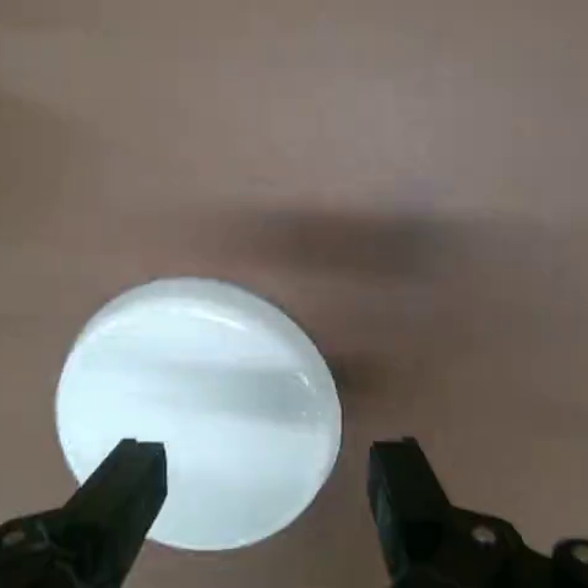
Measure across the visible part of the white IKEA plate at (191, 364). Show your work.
Real size ~ 17.3 cm
Opposite edges: (88, 322), (311, 501)
Size in the image = sqrt((311 - 88)**2 + (501 - 322)**2) = 286 px
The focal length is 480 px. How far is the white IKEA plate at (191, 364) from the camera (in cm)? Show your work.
Depth = focal length * real size / size in the image = 480 * 17.3 / 286 = 29.0 cm
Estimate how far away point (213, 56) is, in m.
0.255
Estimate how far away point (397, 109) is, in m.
0.250
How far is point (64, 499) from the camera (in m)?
0.343
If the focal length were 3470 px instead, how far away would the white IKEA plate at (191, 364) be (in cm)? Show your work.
Depth = focal length * real size / size in the image = 3470 * 17.3 / 286 = 209.9 cm
